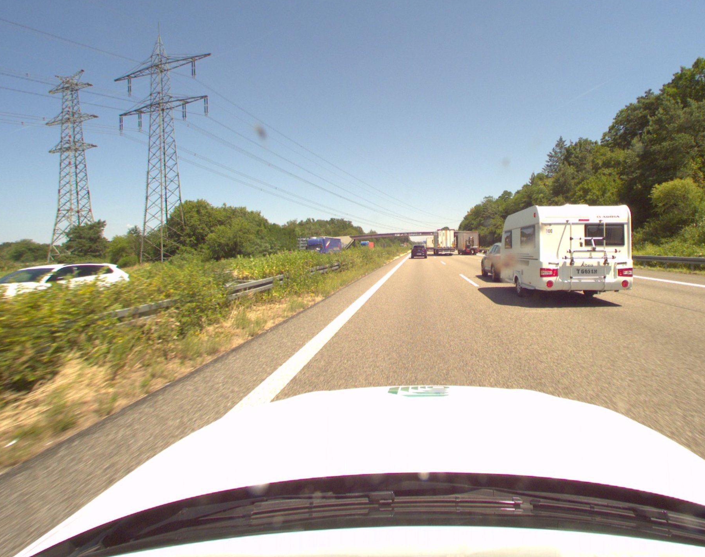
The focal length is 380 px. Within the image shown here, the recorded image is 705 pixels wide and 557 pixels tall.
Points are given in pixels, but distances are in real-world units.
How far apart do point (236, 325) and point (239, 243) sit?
62.7 meters

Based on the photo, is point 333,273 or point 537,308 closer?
point 537,308

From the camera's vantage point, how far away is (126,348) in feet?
16.7

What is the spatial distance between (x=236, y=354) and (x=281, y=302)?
529cm

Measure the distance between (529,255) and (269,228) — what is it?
75.9 meters

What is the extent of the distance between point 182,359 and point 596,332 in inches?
250

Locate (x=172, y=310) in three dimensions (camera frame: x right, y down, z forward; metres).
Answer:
(-2.83, 0.47, 6.77)

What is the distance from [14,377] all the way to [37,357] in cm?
38

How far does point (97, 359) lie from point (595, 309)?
8989mm

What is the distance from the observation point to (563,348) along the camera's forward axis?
17.0 ft

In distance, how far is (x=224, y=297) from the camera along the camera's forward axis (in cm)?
788

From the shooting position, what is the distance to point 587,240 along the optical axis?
7307 millimetres

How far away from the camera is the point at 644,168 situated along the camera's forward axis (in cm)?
2864

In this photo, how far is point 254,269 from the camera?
10.9 metres

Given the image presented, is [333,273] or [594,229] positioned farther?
[333,273]

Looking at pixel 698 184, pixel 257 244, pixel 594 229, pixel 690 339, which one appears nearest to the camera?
pixel 690 339

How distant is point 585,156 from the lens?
1793 inches

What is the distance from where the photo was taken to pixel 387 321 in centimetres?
773

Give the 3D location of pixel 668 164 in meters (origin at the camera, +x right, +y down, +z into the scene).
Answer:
(25.78, -9.05, 26.43)

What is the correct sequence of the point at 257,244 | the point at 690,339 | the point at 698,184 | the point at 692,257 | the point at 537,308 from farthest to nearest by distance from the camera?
the point at 257,244
the point at 698,184
the point at 692,257
the point at 537,308
the point at 690,339

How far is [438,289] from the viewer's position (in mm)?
13115

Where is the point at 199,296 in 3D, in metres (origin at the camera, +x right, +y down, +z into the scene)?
(-2.65, 0.27, 7.40)

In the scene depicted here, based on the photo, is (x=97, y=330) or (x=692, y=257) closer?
(x=97, y=330)
